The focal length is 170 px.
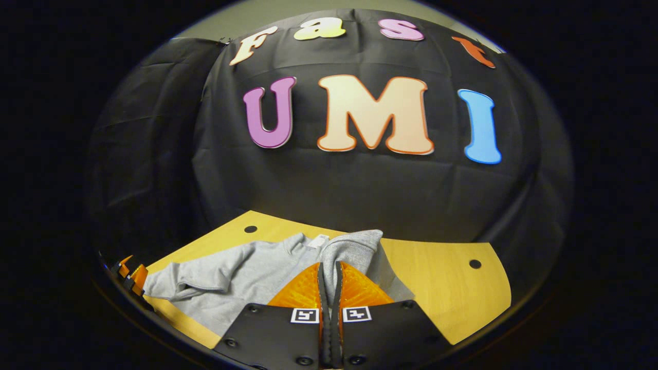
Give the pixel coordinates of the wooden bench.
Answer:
(452, 288)

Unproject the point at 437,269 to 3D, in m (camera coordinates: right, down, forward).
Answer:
(0.320, 0.270, 0.356)

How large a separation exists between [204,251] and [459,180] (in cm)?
90.8

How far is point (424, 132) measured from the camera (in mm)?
413

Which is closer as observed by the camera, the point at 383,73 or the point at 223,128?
the point at 383,73

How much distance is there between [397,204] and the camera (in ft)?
1.68

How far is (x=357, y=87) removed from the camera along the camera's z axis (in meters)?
0.43

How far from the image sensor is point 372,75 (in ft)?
1.31

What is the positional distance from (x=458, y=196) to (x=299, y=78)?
72.7 cm

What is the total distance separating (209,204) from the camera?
784 mm

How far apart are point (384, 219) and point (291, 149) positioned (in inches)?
17.11

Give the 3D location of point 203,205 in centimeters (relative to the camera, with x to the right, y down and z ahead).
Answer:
(-76.3, 11.3, 78.0)

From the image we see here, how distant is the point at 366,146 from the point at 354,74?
0.29 metres

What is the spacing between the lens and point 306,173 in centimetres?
58.3

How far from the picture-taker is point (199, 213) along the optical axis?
0.78 m

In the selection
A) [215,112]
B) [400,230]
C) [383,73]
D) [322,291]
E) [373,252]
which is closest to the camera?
[322,291]

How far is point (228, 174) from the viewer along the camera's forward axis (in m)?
0.73

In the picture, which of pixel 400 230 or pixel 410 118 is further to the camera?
pixel 400 230
